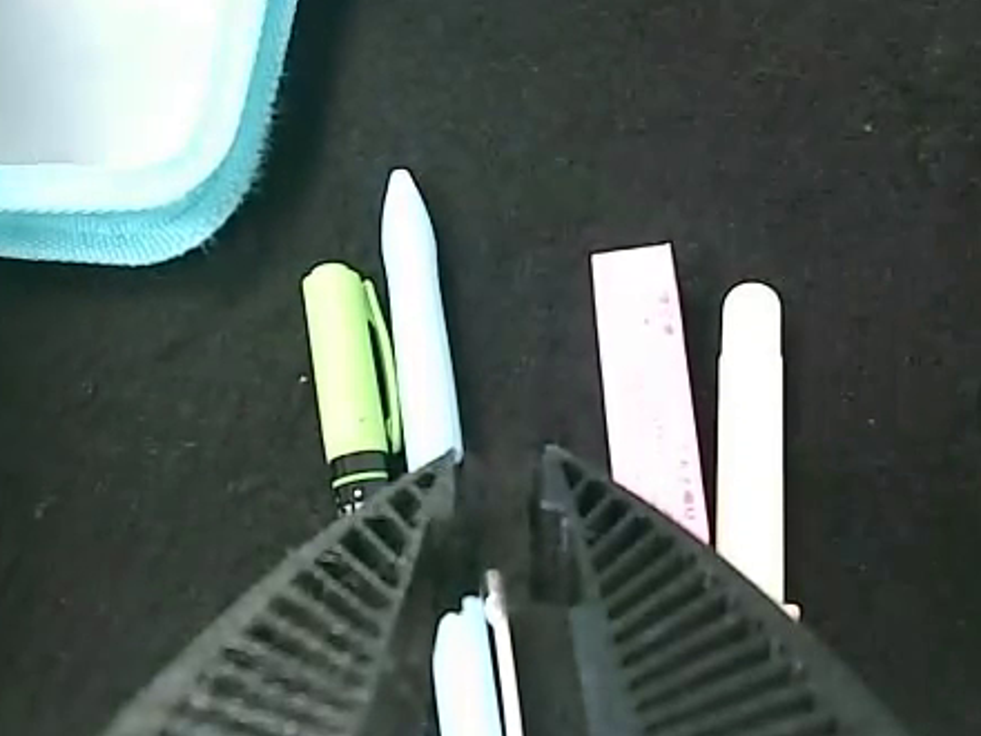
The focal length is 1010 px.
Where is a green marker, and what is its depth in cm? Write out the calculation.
Pixel: (353, 391)
Edge pixels: (338, 263), (368, 482)
Size in the image = √((368 − 338)² + (482 − 263)²) = 221 px
Physical size ≈ 4.6 cm
Depth = focal length × physical size / size in the image = 1010 × 4.6 / 221 = 21.0 cm
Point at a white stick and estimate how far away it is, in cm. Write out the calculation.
Pixel: (750, 436)
Edge pixels: (718, 444), (782, 443)
Size in the image = √((782 − 718)² + (444 − 443)²) = 64 px
Physical size ≈ 1.2 cm
Depth = focal length × physical size / size in the image = 1010 × 1.2 / 64 = 18.9 cm
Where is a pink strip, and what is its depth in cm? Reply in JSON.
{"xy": [645, 391], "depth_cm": 19.5}
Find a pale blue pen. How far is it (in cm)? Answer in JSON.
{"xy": [422, 308], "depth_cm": 20.4}
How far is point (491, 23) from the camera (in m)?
0.235
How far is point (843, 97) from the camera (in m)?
0.219
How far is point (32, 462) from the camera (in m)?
0.214
